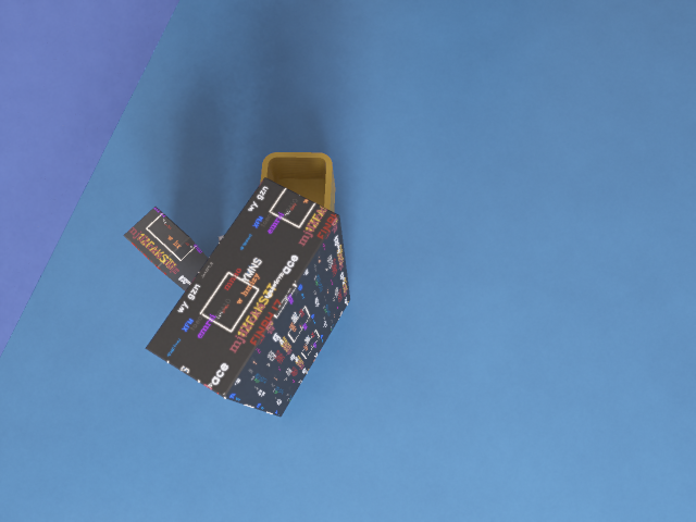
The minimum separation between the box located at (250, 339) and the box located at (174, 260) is 0.055 m.
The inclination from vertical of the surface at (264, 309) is 90 deg.
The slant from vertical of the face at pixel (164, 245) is 90 deg.
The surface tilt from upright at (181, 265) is 0 deg.
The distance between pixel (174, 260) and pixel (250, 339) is 0.133 m.
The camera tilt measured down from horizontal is 70 deg.
